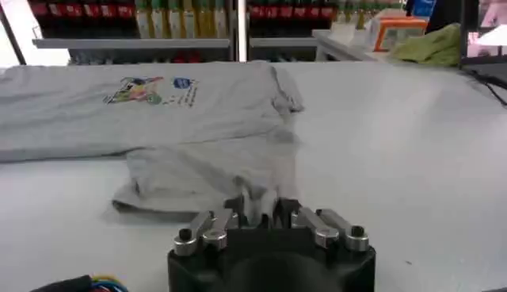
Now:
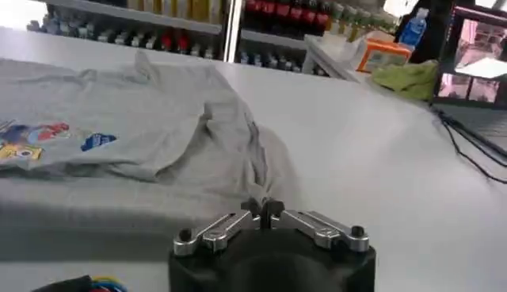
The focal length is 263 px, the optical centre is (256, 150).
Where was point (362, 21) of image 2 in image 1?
[367, 7]
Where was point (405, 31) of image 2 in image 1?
[416, 4]
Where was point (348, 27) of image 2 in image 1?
[354, 15]
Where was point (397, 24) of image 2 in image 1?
[403, 2]
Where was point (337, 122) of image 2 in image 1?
[367, 96]
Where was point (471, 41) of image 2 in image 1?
out of view
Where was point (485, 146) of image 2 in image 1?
out of view
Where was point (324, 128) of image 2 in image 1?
[355, 103]
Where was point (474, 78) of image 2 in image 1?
out of view
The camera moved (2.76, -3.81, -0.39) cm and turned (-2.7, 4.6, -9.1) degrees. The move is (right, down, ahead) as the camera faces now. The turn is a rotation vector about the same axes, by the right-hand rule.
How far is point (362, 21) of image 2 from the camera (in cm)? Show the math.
Match in image 1: (367, 7)
Lens distortion: small
With the camera's turn undone = (367, 7) rotated by (2.7, -4.6, 9.1) degrees = (367, 14)
Shift in y = 14 - 21 = -7 px, too small to triangulate
Estimated depth: about 136.5 cm
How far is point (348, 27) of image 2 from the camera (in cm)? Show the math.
Match in image 1: (354, 15)
Lens distortion: small
With the camera's turn undone = (354, 15) rotated by (2.7, -4.6, 9.1) degrees = (353, 19)
Shift in y = 19 - 27 = -8 px, too small to triangulate
Estimated depth: about 136.7 cm
